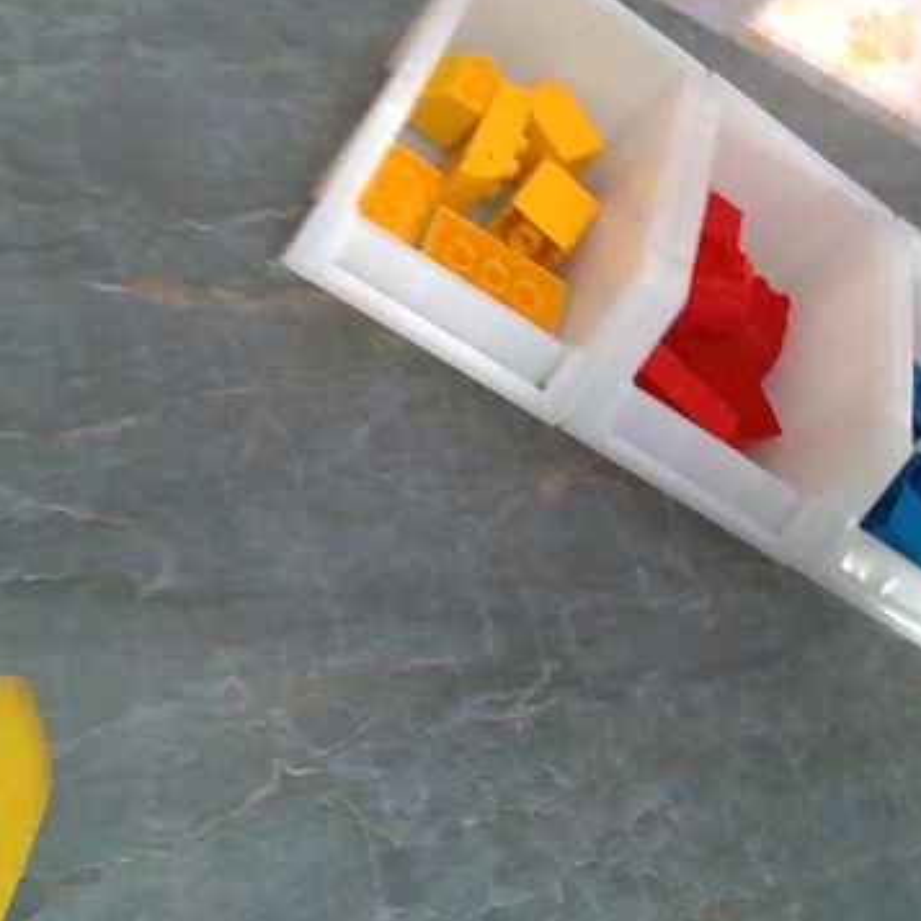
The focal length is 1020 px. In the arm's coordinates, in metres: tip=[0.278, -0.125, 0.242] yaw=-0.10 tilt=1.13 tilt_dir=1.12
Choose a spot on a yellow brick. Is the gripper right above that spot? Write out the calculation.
Yellow brick: at (457, 241)
Spot straight below the gripper: (21, 889)
Offset right in the image ~ 0.102 m
Offset up in the image ~ 0.232 m
Image right, in the arm's axes = (cos(yaw), sin(yaw)) = (cos(-0.10), sin(-0.10)) = (0.995, -0.100)
Image up, in the arm's axes = (-sin(yaw), cos(yaw)) = (0.100, 0.995)
Move = offset right * image right + offset up * image up = 0.102 * (0.995, -0.100) + 0.232 * (0.100, 0.995) = (0.125, 0.221) m
Goal = tip + move = (0.278, -0.125) + (0.125, 0.221) = (0.403, 0.096) m
Distance to move = sqrt(0.125**2 + 0.221**2) = 0.254 m
Lined up (within 0.02 m)? 0.254 >= 0.02, so no
